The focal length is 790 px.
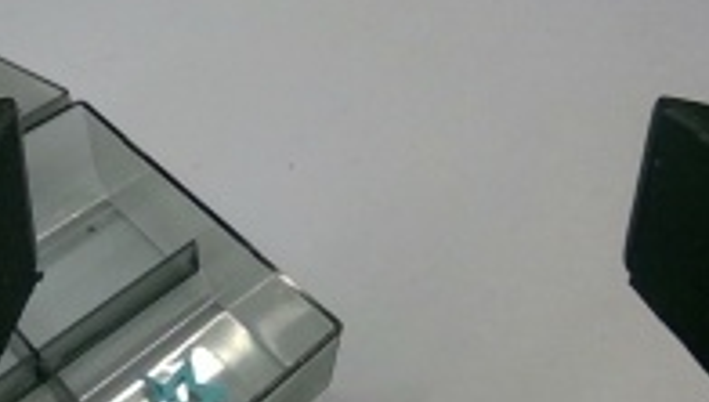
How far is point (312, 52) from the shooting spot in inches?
14.16

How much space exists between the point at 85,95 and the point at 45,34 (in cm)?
4.9

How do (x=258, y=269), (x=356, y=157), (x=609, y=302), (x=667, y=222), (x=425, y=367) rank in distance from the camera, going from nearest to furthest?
(x=667, y=222)
(x=258, y=269)
(x=425, y=367)
(x=609, y=302)
(x=356, y=157)

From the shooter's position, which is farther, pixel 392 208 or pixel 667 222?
pixel 392 208

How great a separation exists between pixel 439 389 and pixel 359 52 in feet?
0.553

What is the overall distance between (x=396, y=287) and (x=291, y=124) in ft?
0.292

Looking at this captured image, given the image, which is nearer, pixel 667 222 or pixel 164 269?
pixel 667 222

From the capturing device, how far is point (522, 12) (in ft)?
1.289

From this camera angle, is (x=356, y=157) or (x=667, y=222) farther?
(x=356, y=157)

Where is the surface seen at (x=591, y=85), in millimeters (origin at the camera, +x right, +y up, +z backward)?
(104, 52, -360)

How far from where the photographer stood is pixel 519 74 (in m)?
0.361

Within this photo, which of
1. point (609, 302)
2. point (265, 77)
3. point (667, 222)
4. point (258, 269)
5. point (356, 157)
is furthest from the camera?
point (265, 77)

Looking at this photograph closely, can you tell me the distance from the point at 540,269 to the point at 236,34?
176 millimetres

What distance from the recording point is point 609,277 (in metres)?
0.291

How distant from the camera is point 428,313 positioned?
27.4cm

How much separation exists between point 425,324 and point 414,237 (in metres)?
0.037

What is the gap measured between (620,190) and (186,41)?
0.650ft

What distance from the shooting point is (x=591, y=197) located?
1.037 feet

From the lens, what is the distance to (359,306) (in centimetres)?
27.3

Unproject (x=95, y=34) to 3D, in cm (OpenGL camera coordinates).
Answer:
(-12.1, 7.8, -35.6)

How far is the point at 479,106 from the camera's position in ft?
1.129

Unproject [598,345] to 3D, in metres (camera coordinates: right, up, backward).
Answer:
(0.080, -0.048, -0.271)

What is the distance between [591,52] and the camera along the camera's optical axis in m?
0.375
